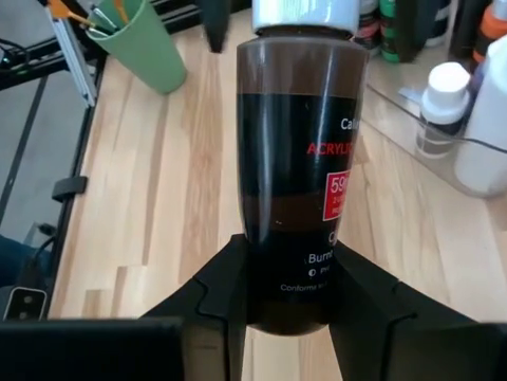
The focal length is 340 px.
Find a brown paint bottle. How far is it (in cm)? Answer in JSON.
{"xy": [297, 138], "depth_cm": 7.7}
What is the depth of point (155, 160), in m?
0.464
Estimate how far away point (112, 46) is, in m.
0.409
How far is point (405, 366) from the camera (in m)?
0.056
